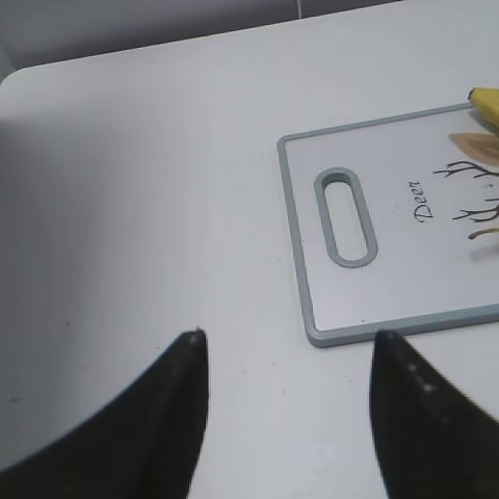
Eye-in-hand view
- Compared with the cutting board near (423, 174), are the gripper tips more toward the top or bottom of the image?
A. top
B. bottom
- B. bottom
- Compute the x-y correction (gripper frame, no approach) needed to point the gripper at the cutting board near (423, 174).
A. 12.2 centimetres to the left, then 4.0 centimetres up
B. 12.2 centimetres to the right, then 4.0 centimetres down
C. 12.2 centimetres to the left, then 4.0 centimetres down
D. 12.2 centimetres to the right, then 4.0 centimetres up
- B. 12.2 centimetres to the right, then 4.0 centimetres down
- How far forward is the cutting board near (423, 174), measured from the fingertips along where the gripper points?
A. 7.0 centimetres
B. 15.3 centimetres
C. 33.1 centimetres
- C. 33.1 centimetres
